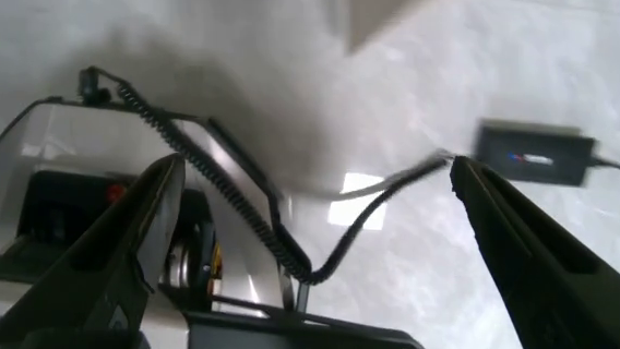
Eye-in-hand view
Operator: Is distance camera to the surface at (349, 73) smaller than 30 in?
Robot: Yes.
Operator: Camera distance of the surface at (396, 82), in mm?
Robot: The camera is 616 mm from the surface at (396, 82).
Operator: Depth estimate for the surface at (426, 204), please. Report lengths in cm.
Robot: Approximately 68.6 cm.
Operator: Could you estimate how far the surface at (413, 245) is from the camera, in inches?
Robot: The depth is 27.3 in.
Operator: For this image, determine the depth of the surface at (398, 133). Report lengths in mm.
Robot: About 637 mm from the camera.
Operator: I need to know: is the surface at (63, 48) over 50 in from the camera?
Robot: No.
